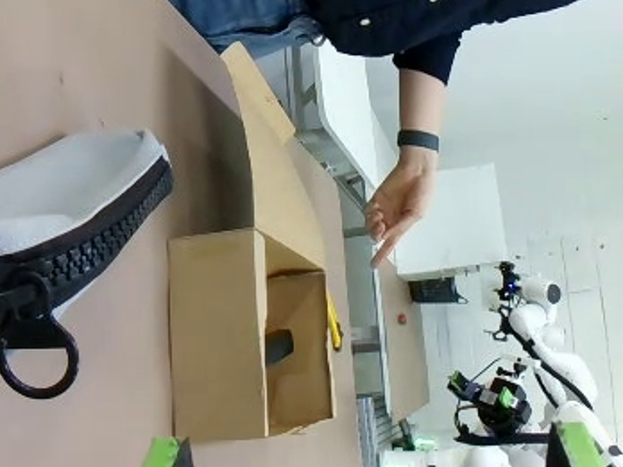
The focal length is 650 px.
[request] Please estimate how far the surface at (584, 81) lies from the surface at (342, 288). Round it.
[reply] Taking depth into account, the surface at (584, 81) and the surface at (342, 288) are 225 centimetres apart.
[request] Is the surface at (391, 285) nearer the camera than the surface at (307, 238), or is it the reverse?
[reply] Between the surface at (391, 285) and the surface at (307, 238), the one more in the foreground is the surface at (307, 238).
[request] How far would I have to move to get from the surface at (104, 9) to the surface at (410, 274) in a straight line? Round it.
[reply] The distance of the surface at (104, 9) from the surface at (410, 274) is about 209 centimetres.
